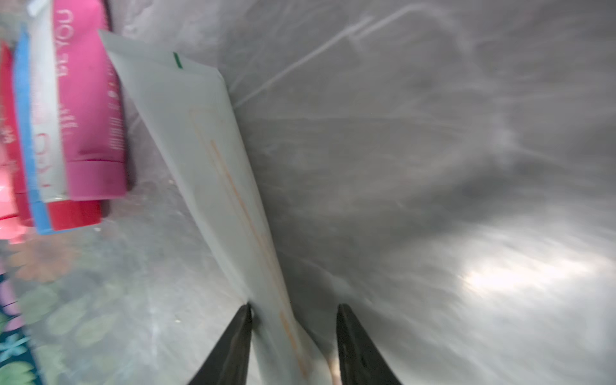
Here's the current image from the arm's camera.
Is it true that advancing the gripper 0.04 m would make its fingertips overshoot the red cap near (71, 214)?
=> Nope.
Is the toothpaste tube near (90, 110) at a distance of more than 0.2 m from the gripper's fingertips, in a straight line?
=> Nope.
Tell me: which way should the gripper move sideways to line up with the red cap near (71, 214), left or right?
=> Left.
